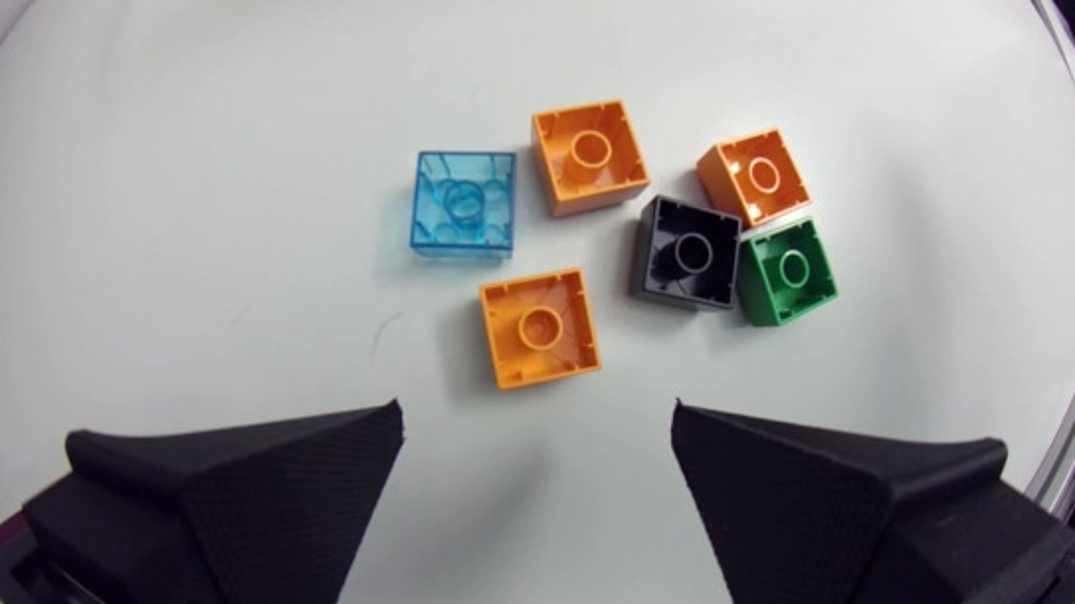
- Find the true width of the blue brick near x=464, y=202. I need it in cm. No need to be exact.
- Something like 3 centimeters.
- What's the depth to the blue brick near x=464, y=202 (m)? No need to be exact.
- Around 0.14 meters.
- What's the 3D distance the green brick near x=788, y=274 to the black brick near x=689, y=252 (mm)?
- roughly 42 millimeters
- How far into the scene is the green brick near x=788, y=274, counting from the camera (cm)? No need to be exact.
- Its depth is about 15 centimeters.
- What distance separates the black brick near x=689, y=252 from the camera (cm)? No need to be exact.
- Maybe 15 centimeters.
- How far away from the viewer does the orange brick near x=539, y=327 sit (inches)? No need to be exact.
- About 5 inches from the camera.
